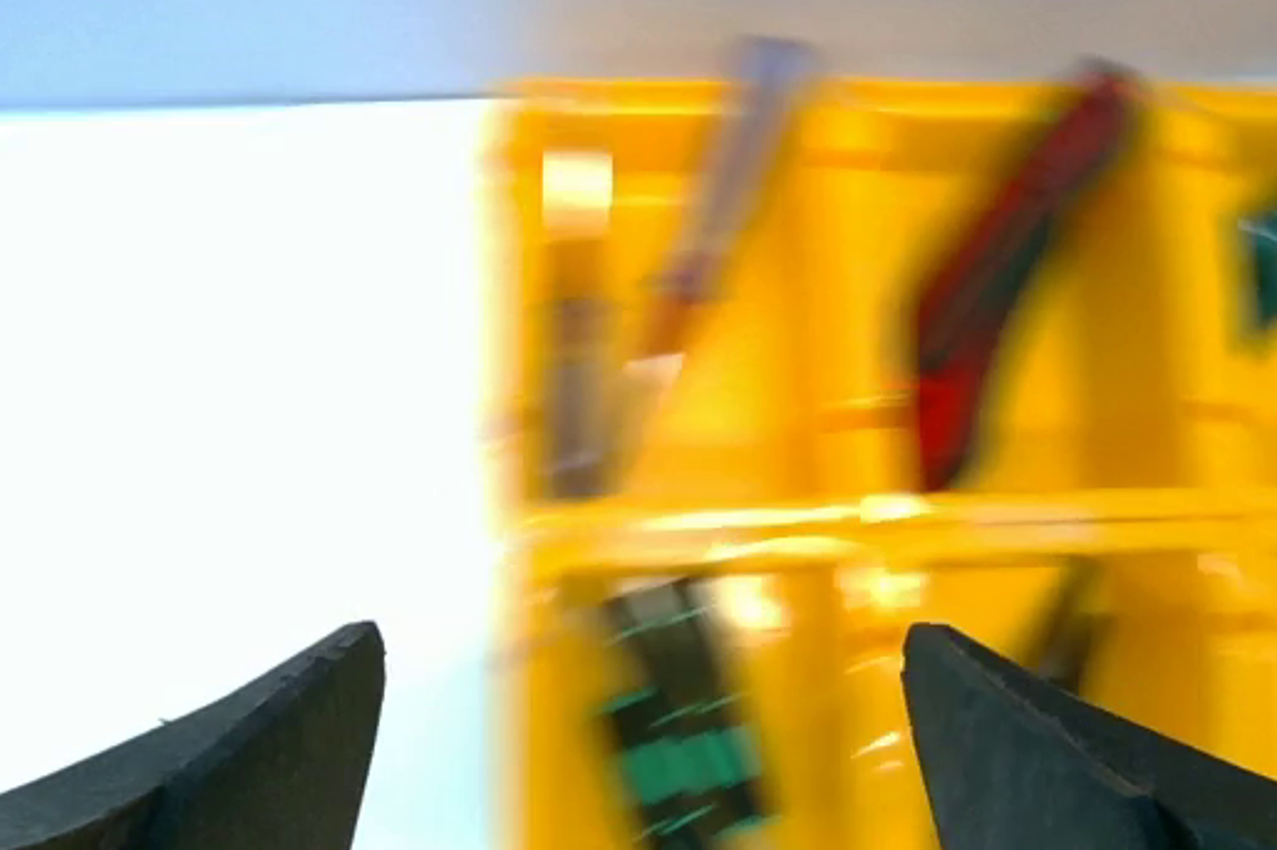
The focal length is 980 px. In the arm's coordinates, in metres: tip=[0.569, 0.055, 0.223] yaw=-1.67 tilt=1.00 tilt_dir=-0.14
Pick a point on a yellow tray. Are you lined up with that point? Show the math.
Yellow tray: pixel (1246, 481)
Spot straight below the gripper: (612, 648)
Gap right in the image ≈ 0.210 m
Gap up in the image ≈ 0.053 m
Image right, in the arm's axes = (cos(yaw), sin(yaw)) = (cos(-1.67), sin(-1.67)) = (-0.099, -0.995)
Image up, in the arm's axes = (-sin(yaw), cos(yaw)) = (0.995, -0.099)
Move = gap right · image right + gap up · image up = 0.210 · (-0.099, -0.995) + 0.053 · (0.995, -0.099) = (0.032, -0.214) m
Target = tip + move = (0.569, 0.055) + (0.032, -0.214) = (0.601, -0.159) m
Length of the move = √(0.032² + (-0.214)²) = 0.216 m
Lined up (within 0.02 m)? 0.216 ≥ 0.02, so no
